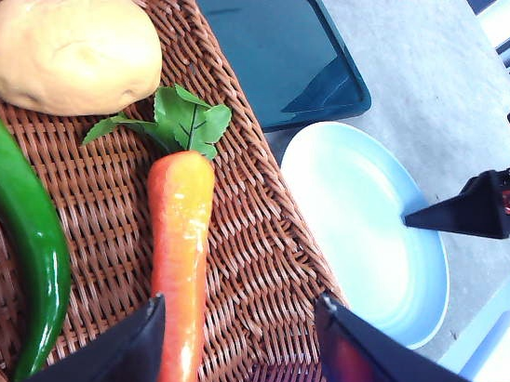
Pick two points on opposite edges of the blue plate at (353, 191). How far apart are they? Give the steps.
True size ≈ 20.7 cm
Edge pixels: (320, 123), (431, 336)
Size in pixels = sqrt((431 - 320)^2 + (336 - 123)^2) = 240 px
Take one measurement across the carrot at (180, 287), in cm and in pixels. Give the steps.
True size ≈ 2.8 cm
Edge pixels: (152, 287), (205, 287)
Size in pixels = 205 - 152 = 53 px
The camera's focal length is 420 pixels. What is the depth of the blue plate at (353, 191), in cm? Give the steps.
Distance from the camera = focal length * true size / size in pixels = 420 * 20.7 / 240 = 36.2 cm
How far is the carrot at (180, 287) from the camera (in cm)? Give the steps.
Distance from the camera = focal length * true size / size in pixels = 420 * 2.8 / 53 = 22.2 cm
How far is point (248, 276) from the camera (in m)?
0.263
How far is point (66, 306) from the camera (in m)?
0.195
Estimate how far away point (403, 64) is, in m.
0.581
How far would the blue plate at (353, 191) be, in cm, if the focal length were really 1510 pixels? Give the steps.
Distance from the camera = focal length * true size / size in pixels = 1510 * 20.7 / 240 = 130.2 cm
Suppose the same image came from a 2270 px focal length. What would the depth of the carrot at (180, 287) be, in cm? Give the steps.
Distance from the camera = focal length * true size / size in pixels = 2270 * 2.8 / 53 = 119.9 cm
